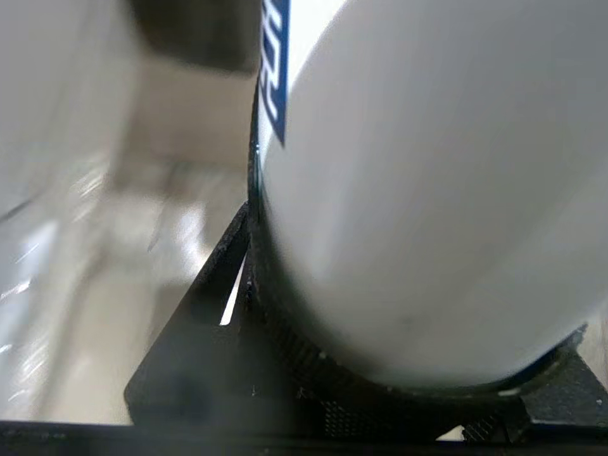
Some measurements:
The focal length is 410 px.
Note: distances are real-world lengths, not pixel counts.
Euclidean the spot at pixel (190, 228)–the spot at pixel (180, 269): 6.5 cm.
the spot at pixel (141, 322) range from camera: 53.7 cm.
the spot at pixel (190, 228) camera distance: 62.3 cm.
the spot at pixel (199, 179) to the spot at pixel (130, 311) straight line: 23.0 cm.
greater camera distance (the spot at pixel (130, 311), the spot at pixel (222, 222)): The spot at pixel (222, 222).
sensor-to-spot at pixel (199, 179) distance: 65.3 cm.
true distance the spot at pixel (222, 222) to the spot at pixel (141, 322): 18.7 cm.
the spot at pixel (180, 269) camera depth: 59.7 cm.
